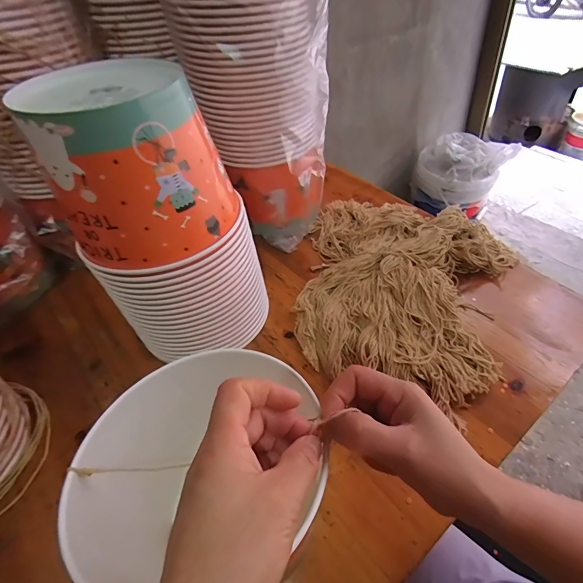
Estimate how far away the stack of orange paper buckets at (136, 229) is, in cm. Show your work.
Edge pixels: (82, 64), (223, 347)
Actual span ≈ 34.0 cm
Span in the image = sqrt((223 - 82)^2 + (347 - 64)^2) = 316 px
Focal length ≈ 370 px
Distance = focal length * actual span / span in the image = 370 * 34.0 / 316 = 39.8 cm
